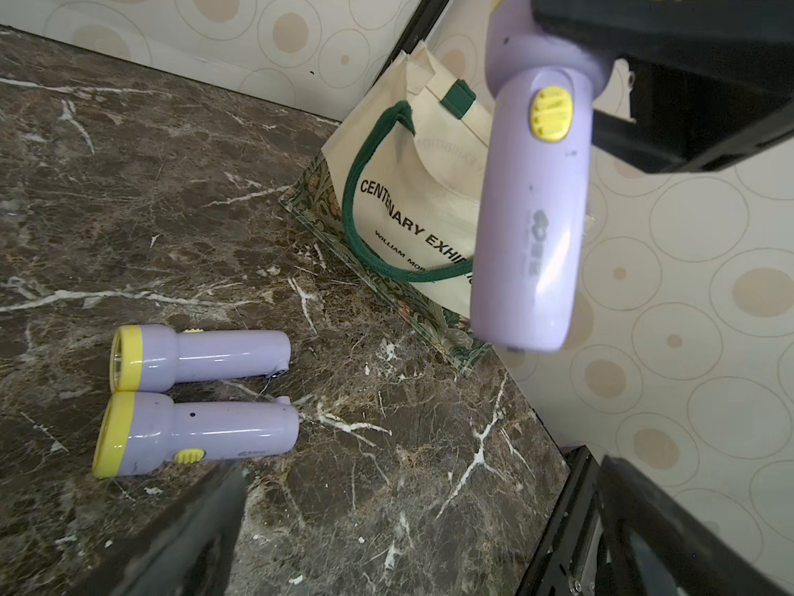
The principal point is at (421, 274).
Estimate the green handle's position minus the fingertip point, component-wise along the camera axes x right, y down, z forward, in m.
(-0.019, -0.188, 0.224)
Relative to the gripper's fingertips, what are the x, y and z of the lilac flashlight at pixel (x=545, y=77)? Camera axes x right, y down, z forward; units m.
(0.040, -0.109, 0.016)
